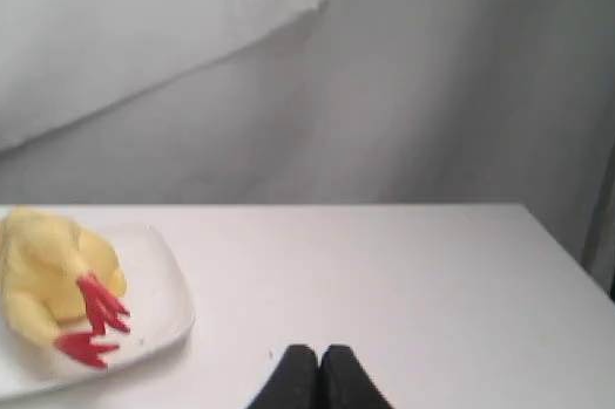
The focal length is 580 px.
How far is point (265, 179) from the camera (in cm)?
92.5
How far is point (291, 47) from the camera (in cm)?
83.2
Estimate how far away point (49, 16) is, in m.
0.772
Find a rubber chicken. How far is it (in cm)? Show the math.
Pixel: (55, 273)
Opposite edges: (6, 317), (67, 218)
Span in the image = √((67 − 6)² + (317 − 218)²) = 116 px
True span ≈ 8.3 cm
Distance = focal length × true span ÷ span in the image = 580 × 8.3 ÷ 116 = 41.5 cm
